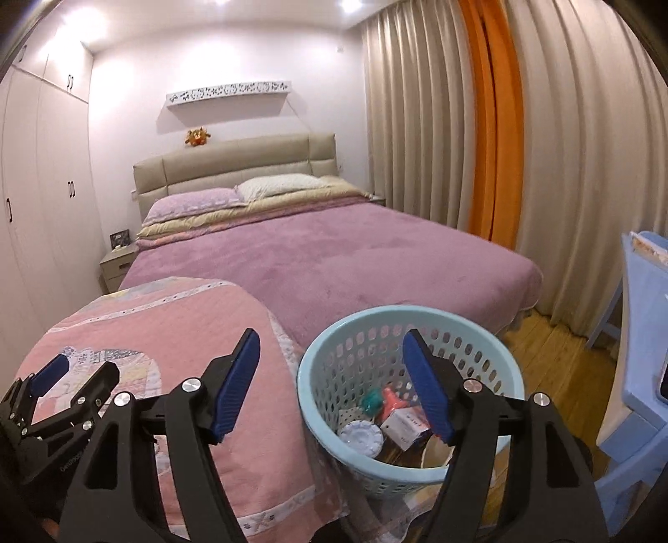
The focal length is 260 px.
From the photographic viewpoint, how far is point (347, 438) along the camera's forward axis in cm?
23.1

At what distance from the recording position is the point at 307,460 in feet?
0.606

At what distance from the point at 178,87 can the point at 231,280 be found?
2.017 metres

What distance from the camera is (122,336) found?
11.40 inches

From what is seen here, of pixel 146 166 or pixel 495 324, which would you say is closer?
pixel 495 324

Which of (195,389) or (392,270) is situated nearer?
(195,389)

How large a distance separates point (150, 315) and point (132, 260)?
182.7cm

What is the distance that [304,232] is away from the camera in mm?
1317

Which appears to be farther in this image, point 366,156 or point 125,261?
point 366,156

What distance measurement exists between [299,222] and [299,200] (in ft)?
0.862

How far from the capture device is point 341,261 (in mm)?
951

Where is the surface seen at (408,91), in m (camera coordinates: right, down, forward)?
(0.630, -1.529, 1.734)

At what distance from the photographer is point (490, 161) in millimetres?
1361

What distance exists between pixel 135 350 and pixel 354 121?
276.6 centimetres

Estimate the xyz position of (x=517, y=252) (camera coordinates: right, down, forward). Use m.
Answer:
(1.198, -0.126, 1.370)

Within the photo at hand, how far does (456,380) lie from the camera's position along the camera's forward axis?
79 mm

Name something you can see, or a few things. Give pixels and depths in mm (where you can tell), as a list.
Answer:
- light blue basket (410, 395)
- pink elephant blanket (159, 334): 301 mm
- purple bedspread (334, 259): 972 mm
- floor (539, 347): 1045 mm

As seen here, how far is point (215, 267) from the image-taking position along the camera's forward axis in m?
0.968
